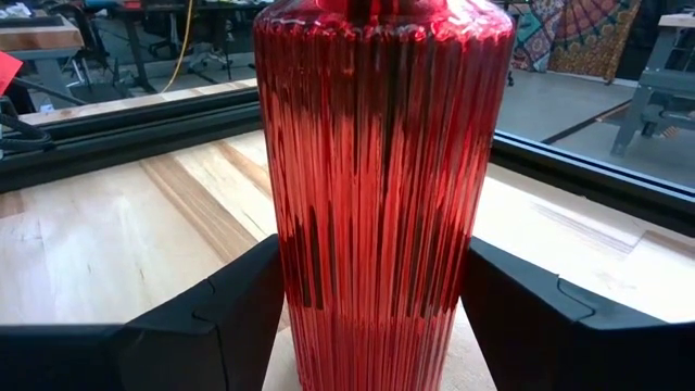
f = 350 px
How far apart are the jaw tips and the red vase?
65 millimetres
